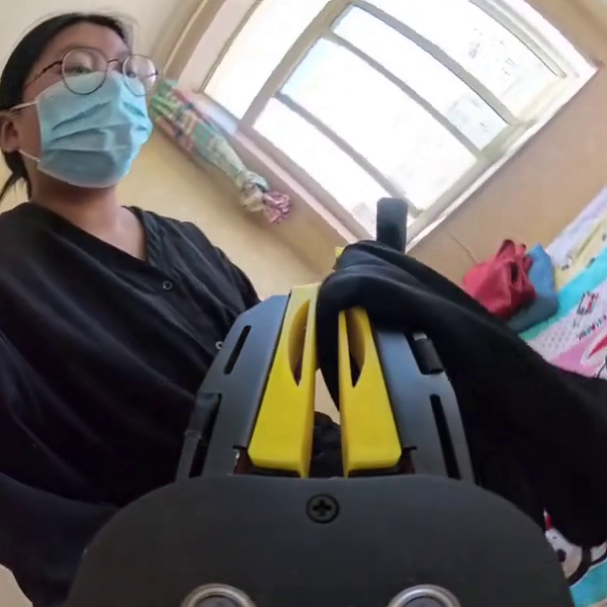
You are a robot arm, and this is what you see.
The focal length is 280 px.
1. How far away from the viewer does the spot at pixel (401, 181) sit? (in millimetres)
About 1648 mm.
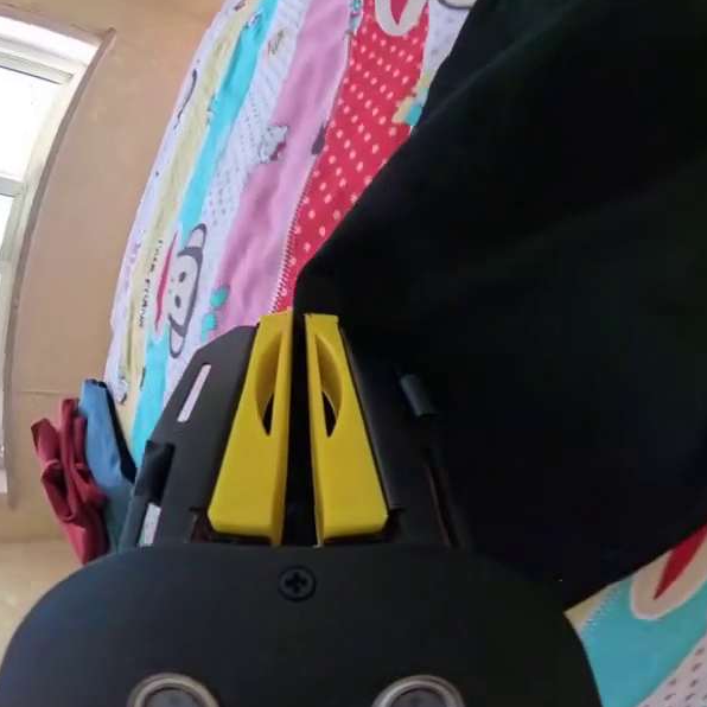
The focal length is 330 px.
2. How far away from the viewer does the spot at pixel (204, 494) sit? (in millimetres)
About 61 mm.
